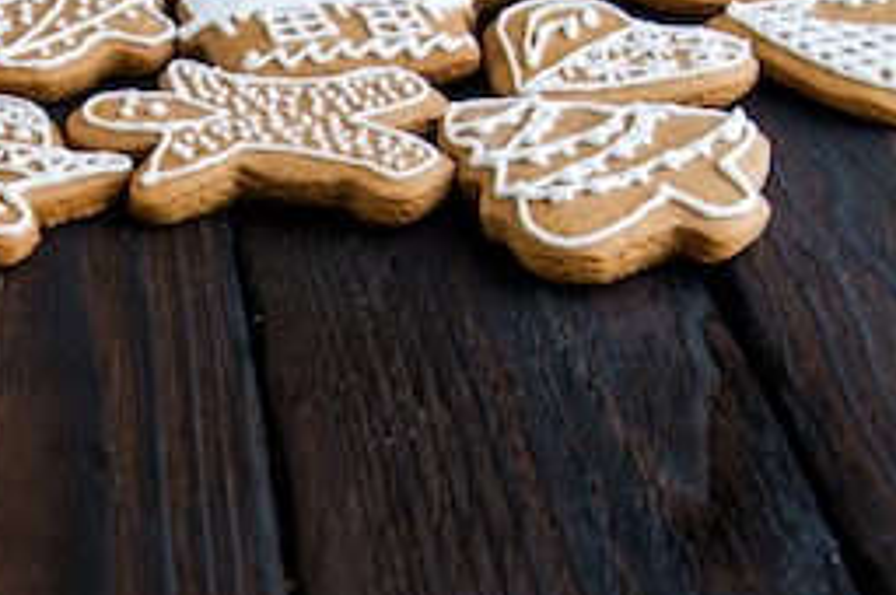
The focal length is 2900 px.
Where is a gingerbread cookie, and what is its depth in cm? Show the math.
Pixel: (274, 141)
Edges: (68, 134), (449, 162)
Span in pixels = √((449 - 68)² + (162 - 134)²) = 382 px
Real span ≈ 8.5 cm
Distance = focal length × real span / span in pixels = 2900 × 8.5 / 382 = 64.5 cm
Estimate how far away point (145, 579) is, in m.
0.564
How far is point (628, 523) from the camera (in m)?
0.570
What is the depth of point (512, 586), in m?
0.559
